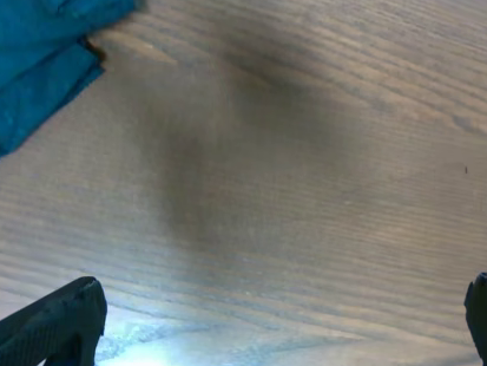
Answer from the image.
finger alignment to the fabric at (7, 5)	17 cm left, 6 cm up
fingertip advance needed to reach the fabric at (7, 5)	18 cm
